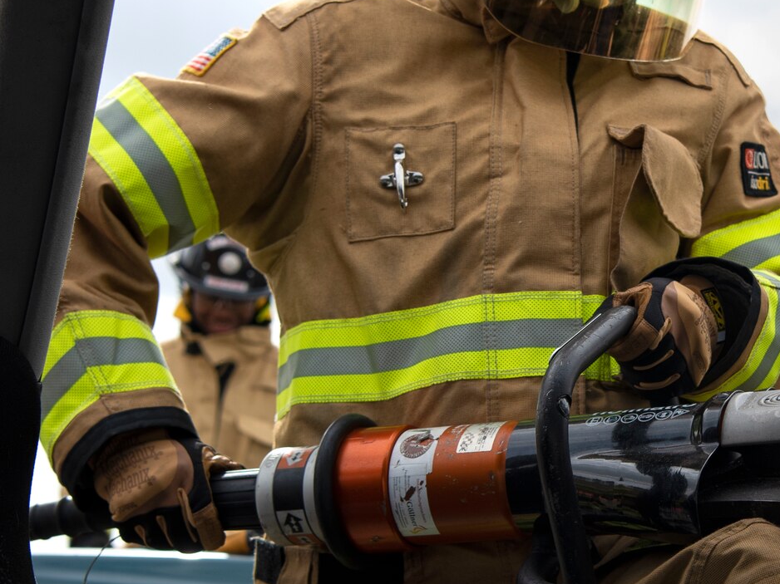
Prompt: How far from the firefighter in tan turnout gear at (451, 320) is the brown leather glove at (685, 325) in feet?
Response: Around 0.8 feet

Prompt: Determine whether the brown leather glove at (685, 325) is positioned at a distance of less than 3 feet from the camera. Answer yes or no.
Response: No

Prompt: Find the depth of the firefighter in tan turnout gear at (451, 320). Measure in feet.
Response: Around 7.4 feet

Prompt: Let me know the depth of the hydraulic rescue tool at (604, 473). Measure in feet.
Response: Around 6.6 feet

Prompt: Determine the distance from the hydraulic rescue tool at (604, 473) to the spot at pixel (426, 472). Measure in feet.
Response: Around 0.6 feet

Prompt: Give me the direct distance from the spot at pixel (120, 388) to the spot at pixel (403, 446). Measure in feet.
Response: Around 1.0 feet

